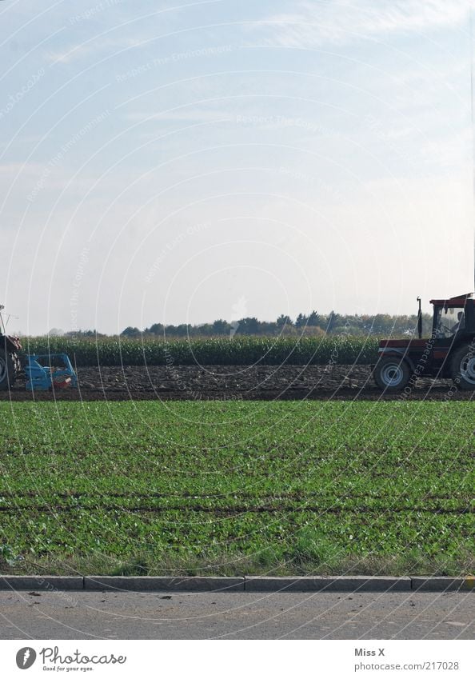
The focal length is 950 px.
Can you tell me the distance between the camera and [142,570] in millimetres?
10344

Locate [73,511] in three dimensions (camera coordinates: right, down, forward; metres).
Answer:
(-2.35, 2.47, 13.62)

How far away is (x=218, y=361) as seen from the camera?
56.2 metres

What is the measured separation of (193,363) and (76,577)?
148ft

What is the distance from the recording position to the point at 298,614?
29.0 ft

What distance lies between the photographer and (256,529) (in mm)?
12242

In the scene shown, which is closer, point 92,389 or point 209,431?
point 209,431

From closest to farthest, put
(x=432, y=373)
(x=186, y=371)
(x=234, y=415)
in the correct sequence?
(x=234, y=415), (x=432, y=373), (x=186, y=371)

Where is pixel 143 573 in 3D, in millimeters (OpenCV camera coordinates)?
(-1016, 2535, 10266)

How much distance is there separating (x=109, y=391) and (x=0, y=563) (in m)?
28.7

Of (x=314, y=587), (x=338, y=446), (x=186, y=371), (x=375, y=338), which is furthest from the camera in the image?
(x=375, y=338)

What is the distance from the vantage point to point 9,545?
11672 mm

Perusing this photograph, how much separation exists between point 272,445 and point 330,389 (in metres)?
17.4

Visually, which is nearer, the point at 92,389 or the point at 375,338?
the point at 92,389

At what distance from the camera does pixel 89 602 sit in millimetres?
9383

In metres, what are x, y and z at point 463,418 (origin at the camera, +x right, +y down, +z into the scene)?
(6.09, 2.14, 25.59)

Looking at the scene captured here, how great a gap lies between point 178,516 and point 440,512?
3.67 meters

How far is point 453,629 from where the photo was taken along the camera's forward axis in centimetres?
826

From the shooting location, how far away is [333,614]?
28.9 feet

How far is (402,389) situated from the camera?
3484 centimetres

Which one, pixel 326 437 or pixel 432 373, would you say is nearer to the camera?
pixel 326 437

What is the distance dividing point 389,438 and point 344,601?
12289mm

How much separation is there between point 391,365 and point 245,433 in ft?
42.9
